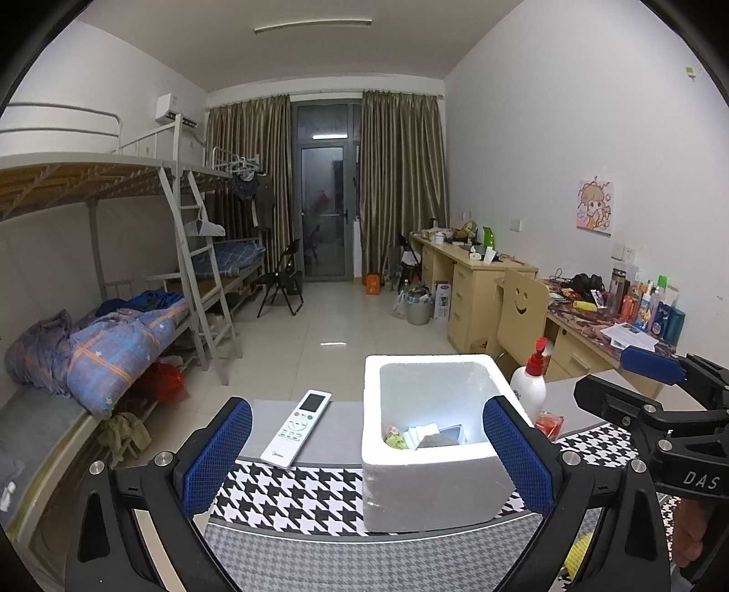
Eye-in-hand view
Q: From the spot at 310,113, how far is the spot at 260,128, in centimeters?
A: 69.4 cm
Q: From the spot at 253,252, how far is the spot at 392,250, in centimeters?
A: 165.2 cm
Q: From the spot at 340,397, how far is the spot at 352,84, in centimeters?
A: 366.8 cm
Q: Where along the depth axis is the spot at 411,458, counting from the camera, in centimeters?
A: 20.6 cm
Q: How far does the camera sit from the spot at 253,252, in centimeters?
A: 304.3 cm
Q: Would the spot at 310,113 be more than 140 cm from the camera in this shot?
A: yep
